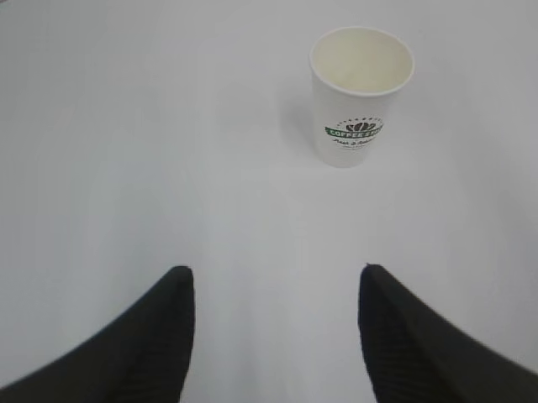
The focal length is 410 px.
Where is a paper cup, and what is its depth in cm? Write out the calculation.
Pixel: (361, 66)
Endpoints: (316, 146), (378, 30)
Apparent span = sqrt((378 - 316)^2 + (146 - 30)^2) = 132 px
Actual span ≈ 12.3 cm
Distance = focal length * actual span / apparent span = 410 * 12.3 / 132 = 38.2 cm
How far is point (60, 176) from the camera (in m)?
0.43
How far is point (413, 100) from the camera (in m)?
0.49
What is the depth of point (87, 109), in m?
0.48
